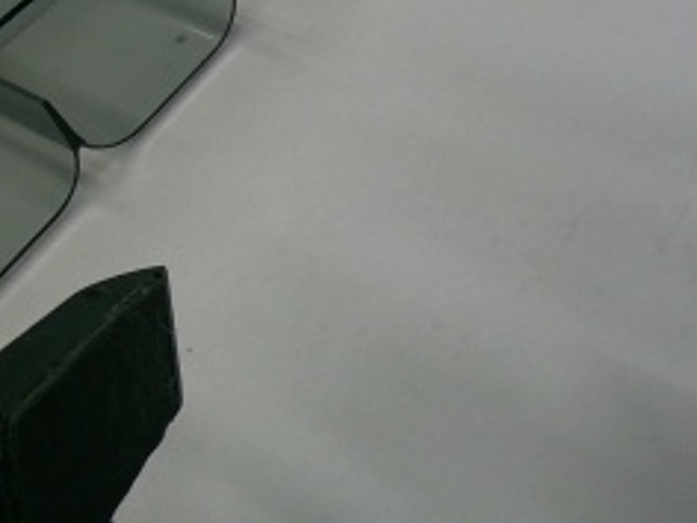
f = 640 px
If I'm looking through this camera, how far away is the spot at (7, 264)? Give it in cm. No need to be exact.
15cm.
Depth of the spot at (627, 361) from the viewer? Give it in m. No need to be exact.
0.12m.
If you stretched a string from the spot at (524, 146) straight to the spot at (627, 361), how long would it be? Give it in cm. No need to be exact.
6cm.
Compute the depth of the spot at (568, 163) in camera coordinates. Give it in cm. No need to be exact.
14cm.
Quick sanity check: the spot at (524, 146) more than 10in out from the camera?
No.
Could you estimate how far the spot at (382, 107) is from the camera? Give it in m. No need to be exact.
0.16m.
